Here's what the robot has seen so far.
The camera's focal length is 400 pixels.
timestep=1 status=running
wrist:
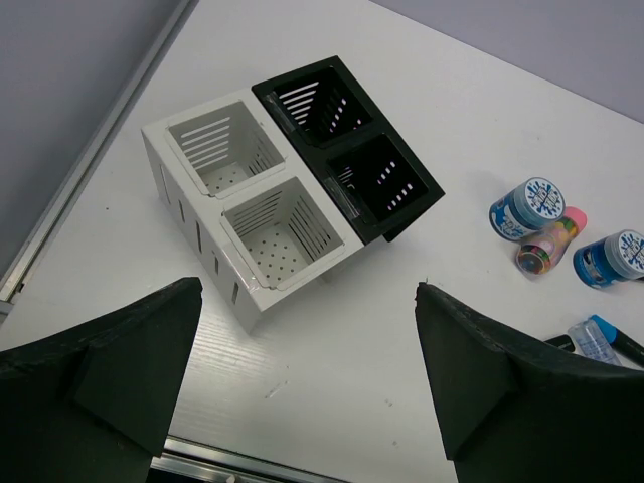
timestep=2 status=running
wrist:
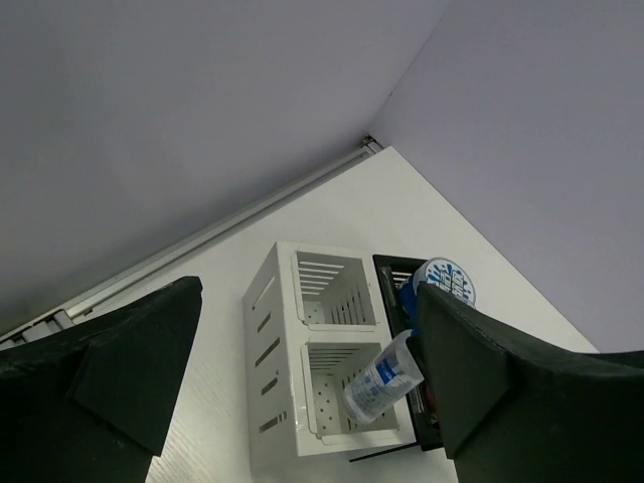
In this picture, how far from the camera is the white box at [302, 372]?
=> 12.5 inches.
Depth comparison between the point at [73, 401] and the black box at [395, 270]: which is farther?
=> The black box at [395, 270].
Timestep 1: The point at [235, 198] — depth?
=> 12.9 inches.
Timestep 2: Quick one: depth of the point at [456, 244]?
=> 27.7 inches.
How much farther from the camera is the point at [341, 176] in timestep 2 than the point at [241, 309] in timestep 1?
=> 12.0 inches.
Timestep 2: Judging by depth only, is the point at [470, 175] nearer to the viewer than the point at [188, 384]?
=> No.
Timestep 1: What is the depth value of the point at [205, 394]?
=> 15.2 inches.
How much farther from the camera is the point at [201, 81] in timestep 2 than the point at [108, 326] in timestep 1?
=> 9.3 inches.
